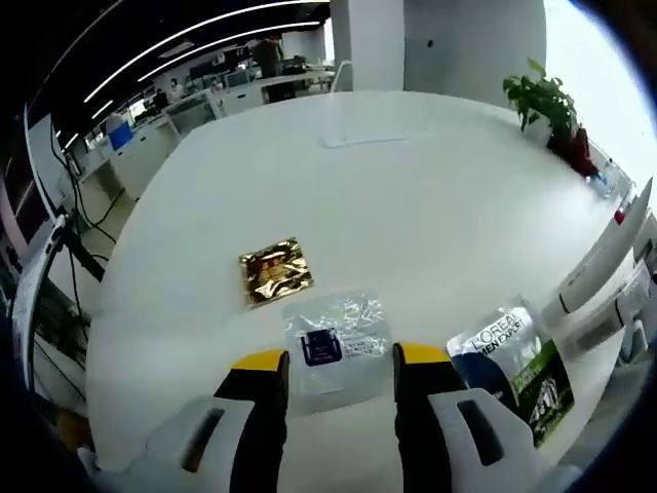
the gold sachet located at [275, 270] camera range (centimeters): 20.0
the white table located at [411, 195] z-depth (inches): 10.3
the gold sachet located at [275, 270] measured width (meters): 0.064
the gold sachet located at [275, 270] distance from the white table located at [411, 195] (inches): 7.4
